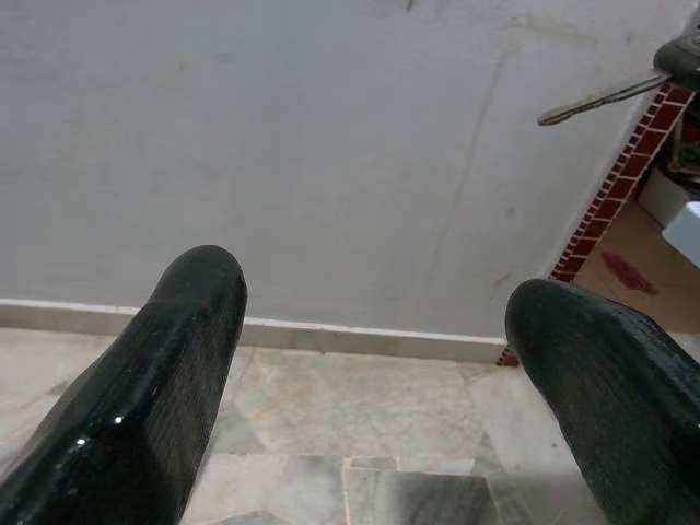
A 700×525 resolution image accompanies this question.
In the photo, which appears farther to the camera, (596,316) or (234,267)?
(234,267)

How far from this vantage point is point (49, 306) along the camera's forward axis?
988mm

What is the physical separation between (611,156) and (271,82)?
0.690 metres

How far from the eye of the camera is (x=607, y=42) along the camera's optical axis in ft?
2.577

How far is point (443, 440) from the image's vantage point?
1.013 m

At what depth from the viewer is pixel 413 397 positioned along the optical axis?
109.3 cm

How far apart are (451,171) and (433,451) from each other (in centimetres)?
61.4

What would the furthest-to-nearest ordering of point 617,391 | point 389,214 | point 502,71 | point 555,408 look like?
point 389,214
point 502,71
point 555,408
point 617,391

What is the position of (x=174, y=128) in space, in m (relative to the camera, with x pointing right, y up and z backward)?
(-0.325, 0.244, -0.814)

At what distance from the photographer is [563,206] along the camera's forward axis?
964 millimetres

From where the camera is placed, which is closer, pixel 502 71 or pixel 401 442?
pixel 502 71

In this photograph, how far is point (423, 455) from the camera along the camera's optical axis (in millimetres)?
975

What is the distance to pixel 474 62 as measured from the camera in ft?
2.569

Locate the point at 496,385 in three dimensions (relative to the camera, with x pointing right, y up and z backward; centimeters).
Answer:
(38.4, -33.0, -117.6)

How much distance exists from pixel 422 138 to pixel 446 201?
152 millimetres

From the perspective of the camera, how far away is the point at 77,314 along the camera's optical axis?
1.008 meters

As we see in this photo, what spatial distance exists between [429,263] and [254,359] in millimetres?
484

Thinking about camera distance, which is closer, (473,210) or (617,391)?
(617,391)

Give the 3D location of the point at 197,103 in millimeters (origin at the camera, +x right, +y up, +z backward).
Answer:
(-277, 284, -795)

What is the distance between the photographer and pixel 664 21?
77.8cm

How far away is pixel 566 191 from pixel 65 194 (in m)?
1.018

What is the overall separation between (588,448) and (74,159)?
38.17 inches

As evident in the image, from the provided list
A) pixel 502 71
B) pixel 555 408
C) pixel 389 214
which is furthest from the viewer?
pixel 389 214
